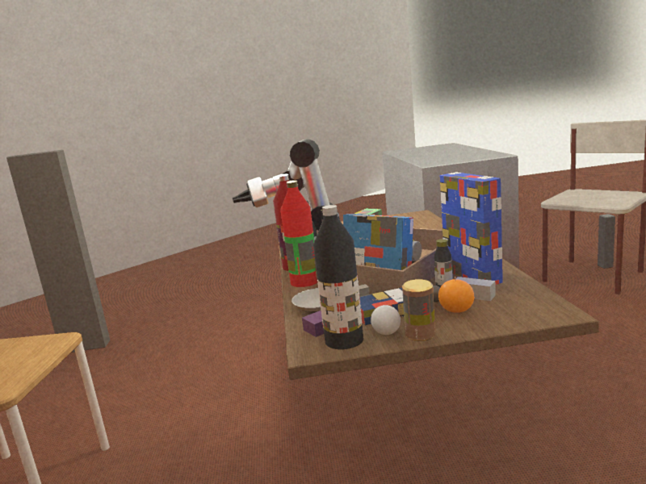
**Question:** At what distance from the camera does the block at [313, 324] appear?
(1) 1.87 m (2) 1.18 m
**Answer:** (2)

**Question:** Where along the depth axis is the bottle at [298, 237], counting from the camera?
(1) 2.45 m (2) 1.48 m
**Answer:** (2)

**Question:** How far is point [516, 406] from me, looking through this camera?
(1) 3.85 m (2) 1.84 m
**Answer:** (2)

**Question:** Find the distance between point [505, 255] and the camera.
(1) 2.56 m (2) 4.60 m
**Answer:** (1)

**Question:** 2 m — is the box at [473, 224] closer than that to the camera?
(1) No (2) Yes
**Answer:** (2)

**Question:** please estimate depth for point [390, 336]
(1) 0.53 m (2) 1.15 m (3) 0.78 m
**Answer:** (2)

